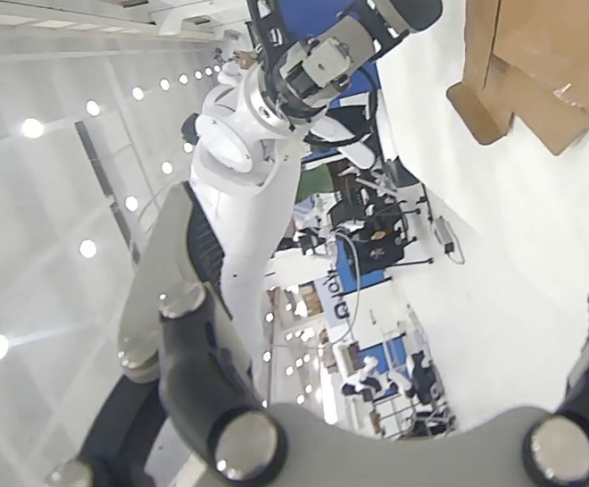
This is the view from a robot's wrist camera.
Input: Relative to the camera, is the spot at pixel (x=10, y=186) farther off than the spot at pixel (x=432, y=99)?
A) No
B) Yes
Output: B) Yes
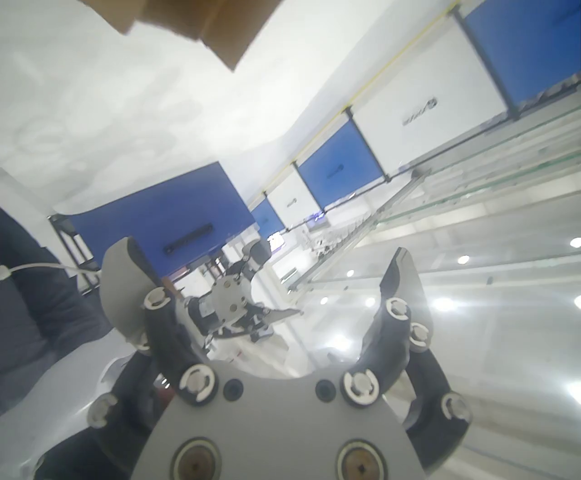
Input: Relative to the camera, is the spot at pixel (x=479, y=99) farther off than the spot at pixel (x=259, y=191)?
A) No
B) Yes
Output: A) No
